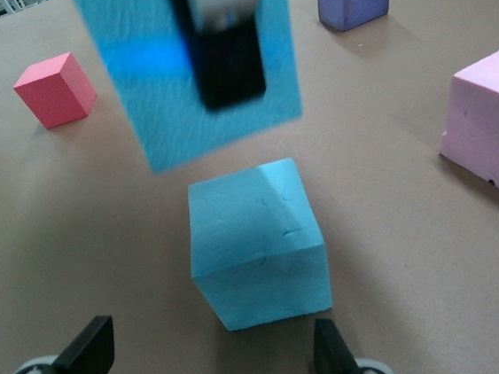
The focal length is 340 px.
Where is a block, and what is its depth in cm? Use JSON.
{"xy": [260, 261], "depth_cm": 15.0}
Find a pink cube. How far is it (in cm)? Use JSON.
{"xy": [482, 135], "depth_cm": 20.0}
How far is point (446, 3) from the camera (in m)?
0.39
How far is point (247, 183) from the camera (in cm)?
18.3
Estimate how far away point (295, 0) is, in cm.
51.4
